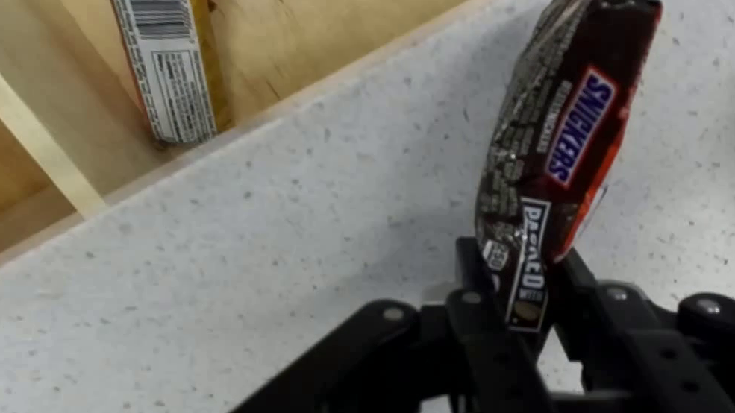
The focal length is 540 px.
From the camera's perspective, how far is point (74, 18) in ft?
1.02

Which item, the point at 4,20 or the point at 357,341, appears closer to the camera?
the point at 357,341

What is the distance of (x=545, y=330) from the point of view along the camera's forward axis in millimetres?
146

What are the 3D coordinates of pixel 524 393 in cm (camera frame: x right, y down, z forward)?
(2.5, 3.0, 8.4)

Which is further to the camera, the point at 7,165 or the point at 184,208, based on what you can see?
the point at 7,165

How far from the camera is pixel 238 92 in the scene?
1.077 feet

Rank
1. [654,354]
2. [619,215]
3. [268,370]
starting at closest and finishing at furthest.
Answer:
[654,354] < [619,215] < [268,370]

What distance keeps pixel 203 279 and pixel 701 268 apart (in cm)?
19.1

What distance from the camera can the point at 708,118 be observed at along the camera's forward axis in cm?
18.2

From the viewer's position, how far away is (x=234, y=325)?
20.8cm

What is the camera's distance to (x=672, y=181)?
0.625 feet

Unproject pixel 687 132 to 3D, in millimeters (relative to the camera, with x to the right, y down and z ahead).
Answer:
(113, -26, 184)

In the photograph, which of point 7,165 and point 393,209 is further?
point 7,165

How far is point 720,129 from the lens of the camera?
183 mm

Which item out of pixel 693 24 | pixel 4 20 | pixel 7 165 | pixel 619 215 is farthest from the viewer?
pixel 7 165

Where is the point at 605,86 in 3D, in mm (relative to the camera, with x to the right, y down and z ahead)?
(55, -28, 122)

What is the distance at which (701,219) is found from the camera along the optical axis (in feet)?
0.65

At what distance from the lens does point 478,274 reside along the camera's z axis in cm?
13.7

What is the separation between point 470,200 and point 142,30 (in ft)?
0.60

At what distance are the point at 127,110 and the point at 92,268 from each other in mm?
148

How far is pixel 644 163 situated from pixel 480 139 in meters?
0.06

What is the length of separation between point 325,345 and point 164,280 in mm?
111

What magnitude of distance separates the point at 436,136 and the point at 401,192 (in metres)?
0.02
